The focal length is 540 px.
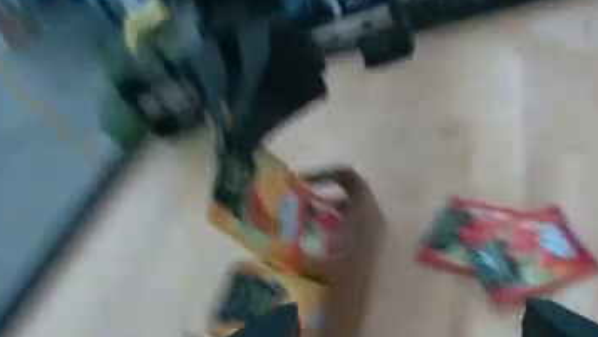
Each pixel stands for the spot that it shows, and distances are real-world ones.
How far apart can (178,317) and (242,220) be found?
254 millimetres

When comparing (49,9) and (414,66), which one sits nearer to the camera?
(414,66)

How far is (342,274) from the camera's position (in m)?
0.382

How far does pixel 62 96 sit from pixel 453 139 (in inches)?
152.78

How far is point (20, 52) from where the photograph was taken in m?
4.432

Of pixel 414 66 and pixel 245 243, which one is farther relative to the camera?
pixel 414 66

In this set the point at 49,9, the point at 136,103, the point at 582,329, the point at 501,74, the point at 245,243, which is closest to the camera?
the point at 582,329

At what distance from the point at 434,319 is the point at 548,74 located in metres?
0.283

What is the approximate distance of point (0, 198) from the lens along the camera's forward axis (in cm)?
311.4

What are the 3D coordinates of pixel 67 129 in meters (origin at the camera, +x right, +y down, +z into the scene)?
(-1.369, -0.220, 3.436)

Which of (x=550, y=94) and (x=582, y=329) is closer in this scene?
(x=582, y=329)

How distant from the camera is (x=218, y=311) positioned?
0.374 metres

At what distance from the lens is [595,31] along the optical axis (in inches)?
20.68

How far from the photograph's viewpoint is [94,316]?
0.548 metres

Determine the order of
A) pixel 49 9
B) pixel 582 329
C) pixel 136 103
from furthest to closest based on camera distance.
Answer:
pixel 49 9 → pixel 136 103 → pixel 582 329

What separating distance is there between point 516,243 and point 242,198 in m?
0.207

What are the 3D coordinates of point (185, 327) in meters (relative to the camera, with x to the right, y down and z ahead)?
(-0.098, 0.139, 0.475)

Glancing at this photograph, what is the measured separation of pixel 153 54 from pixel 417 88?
1.074 ft

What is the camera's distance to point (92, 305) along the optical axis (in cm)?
56.2

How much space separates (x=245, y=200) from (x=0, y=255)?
2698 mm

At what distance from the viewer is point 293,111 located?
0.315m

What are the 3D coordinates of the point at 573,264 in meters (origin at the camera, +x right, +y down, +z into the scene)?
(0.183, 0.063, 0.339)

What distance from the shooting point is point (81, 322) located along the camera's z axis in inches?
21.68
